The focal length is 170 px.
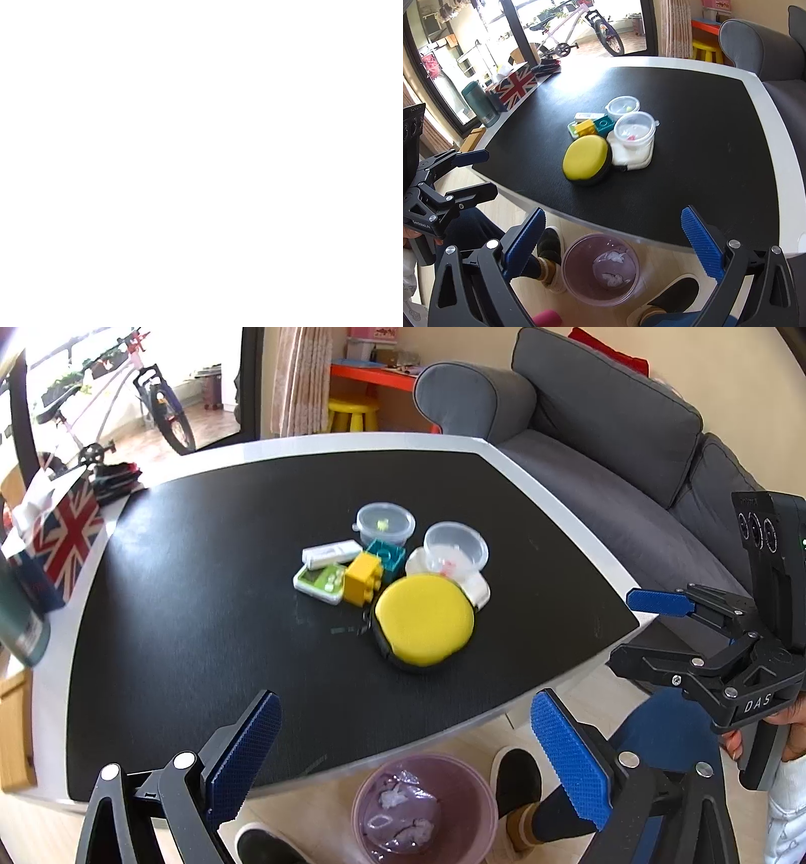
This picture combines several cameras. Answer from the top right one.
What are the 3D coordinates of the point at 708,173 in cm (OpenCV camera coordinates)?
(14.6, 1.5, 20.8)

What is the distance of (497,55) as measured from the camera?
210.3 cm

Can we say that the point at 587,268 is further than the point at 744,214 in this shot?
Yes

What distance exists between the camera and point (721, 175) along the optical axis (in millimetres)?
202

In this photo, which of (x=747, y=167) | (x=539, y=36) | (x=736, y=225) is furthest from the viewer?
(x=539, y=36)

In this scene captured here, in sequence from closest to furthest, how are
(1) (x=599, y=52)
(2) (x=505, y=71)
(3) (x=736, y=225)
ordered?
(3) (x=736, y=225) → (2) (x=505, y=71) → (1) (x=599, y=52)

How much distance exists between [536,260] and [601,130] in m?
0.46

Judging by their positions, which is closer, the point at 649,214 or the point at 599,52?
the point at 649,214

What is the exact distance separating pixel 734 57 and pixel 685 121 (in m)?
0.48

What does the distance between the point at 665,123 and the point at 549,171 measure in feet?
0.71

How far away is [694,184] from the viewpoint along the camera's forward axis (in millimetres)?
207

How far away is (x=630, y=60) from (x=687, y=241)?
21.18 inches

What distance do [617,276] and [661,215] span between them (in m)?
0.45

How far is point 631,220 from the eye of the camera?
201 millimetres

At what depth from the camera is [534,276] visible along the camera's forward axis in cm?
41.8

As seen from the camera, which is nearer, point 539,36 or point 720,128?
point 720,128

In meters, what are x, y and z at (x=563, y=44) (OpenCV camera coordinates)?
(-0.402, -1.121, 1.307)

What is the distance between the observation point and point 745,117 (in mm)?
248

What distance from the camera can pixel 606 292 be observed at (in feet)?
1.55

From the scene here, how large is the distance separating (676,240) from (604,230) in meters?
0.09

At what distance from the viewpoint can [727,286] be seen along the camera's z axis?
3.8 centimetres

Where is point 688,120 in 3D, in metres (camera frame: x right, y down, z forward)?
(0.151, -0.079, 0.276)

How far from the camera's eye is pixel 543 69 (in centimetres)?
54.9
